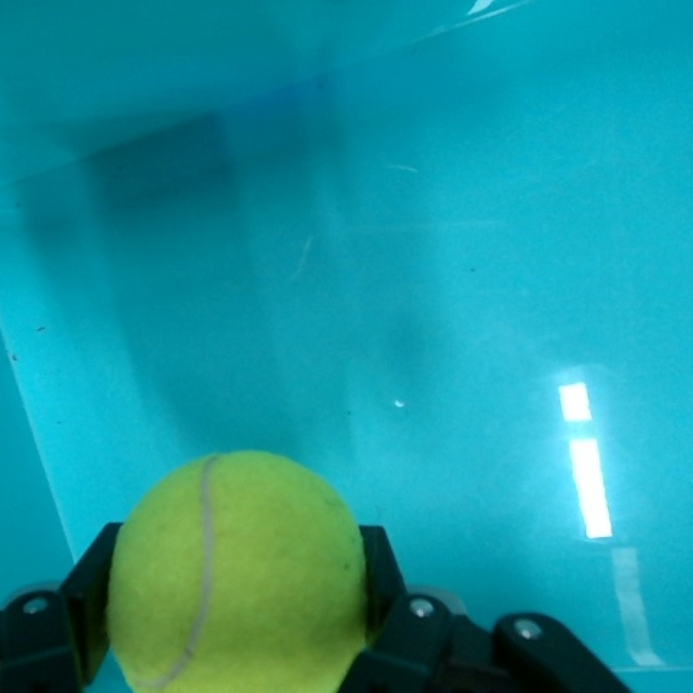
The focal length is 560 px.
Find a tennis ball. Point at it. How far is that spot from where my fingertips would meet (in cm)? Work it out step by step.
Where the fingertips would meet: at (248, 552), depth ≈ 16.4 cm
Tennis ball: at (238, 583), depth ≈ 12.1 cm
Forward = object depth - fingertip depth = 12.1 - 16.4 = -4.3 cm
Right of the fingertips ≈ 0.1 cm
Down from the fingertips ≈ -0.9 cm
Straight-line distance = sqrt(forward^2 + right^2 + down^2) = sqrt((-4.3)^2 + 0.1^2 + (-0.9)^2) = 4.4 cm
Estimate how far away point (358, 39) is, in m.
0.164
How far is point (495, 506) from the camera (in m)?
0.195
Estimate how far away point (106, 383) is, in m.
0.224
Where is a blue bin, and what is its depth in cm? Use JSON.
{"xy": [412, 249], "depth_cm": 18.5}
